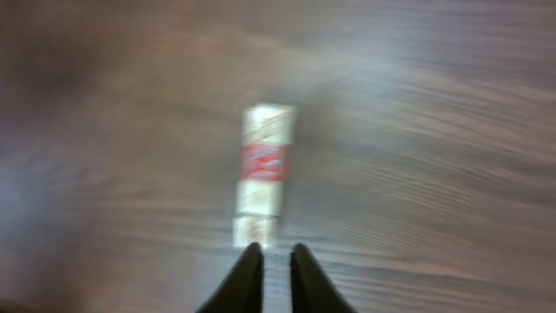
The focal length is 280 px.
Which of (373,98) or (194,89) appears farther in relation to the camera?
(194,89)

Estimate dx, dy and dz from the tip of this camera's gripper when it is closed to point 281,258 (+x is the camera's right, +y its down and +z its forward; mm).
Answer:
(6, 65, 178)

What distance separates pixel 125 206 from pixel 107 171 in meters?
0.040

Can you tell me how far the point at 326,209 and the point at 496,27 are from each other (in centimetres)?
19.9

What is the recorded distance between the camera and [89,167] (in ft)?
0.950

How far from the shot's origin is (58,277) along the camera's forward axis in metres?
0.319

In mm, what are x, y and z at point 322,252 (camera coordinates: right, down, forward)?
(45, 92, 266)

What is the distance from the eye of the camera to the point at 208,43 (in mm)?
251

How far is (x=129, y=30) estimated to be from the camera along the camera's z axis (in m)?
0.260

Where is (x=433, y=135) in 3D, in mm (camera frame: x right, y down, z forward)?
(132, -17, 235)

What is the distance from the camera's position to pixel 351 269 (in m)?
0.264

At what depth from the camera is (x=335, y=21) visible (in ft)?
0.761

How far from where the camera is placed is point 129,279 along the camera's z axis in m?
0.304

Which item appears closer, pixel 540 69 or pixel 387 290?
pixel 540 69

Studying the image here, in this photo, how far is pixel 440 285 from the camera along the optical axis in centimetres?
25.4

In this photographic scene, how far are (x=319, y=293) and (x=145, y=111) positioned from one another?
25.9 centimetres

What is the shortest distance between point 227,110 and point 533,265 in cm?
29.8

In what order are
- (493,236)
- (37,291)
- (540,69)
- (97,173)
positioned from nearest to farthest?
(540,69) → (493,236) → (97,173) → (37,291)

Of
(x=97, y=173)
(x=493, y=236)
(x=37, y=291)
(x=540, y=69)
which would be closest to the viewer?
(x=540, y=69)

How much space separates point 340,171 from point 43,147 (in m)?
0.306

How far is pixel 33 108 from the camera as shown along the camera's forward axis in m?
0.288

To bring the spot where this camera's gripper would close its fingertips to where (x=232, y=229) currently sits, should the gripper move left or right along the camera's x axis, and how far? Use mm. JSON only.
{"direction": "left", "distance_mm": 42}

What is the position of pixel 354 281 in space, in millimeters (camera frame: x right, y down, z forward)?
(75, 119, 266)

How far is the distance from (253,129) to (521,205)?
23.2 centimetres

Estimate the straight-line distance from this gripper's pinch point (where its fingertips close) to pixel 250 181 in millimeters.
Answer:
141

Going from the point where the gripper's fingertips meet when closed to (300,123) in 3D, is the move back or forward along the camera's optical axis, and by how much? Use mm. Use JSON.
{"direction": "forward", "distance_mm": 155}
